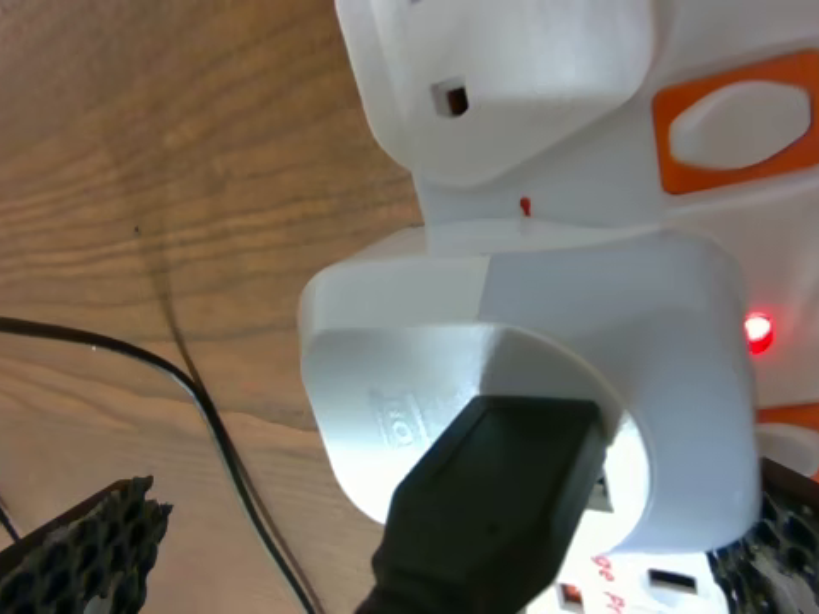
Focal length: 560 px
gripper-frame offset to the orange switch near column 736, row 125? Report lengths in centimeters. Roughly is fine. right 5 cm; up 6 cm; forward 1 cm
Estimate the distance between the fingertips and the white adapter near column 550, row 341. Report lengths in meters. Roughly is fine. 0.05 m
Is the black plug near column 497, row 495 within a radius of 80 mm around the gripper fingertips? yes
